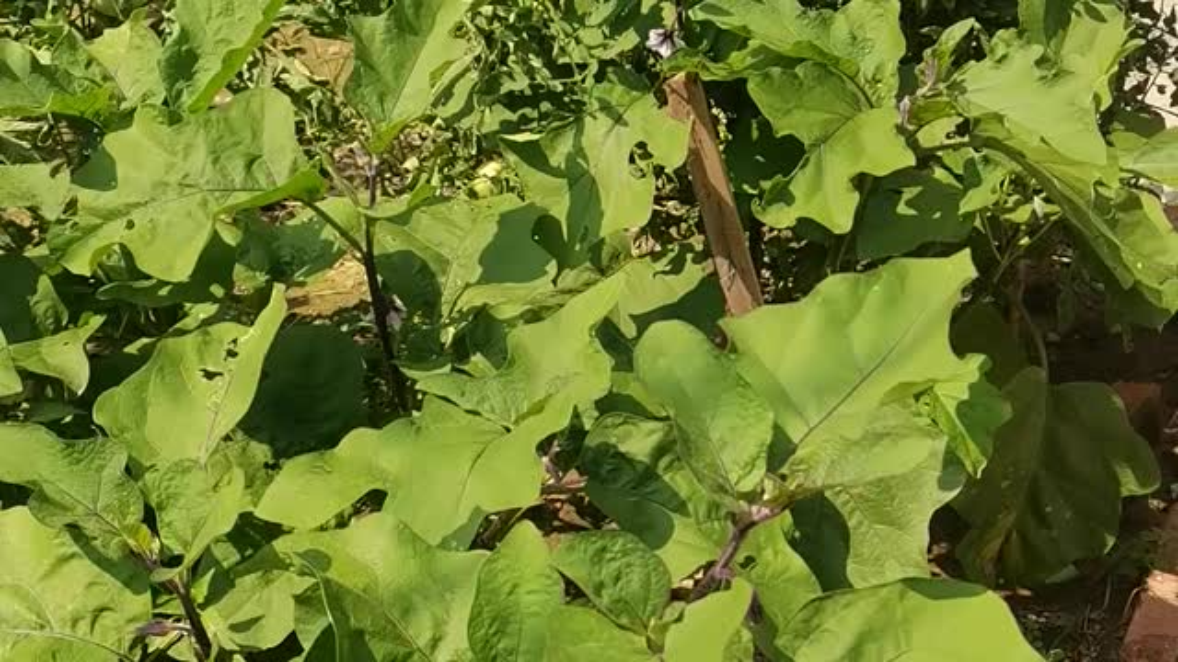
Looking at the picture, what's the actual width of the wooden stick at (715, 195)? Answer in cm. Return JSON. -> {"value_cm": 3}
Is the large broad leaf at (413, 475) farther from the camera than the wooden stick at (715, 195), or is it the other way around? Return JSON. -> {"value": "wooden stick"}
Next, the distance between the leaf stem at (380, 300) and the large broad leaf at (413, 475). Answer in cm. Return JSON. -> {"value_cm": 29}
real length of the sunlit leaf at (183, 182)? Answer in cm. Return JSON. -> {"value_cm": 20}
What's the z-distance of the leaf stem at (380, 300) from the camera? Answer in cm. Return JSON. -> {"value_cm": 209}
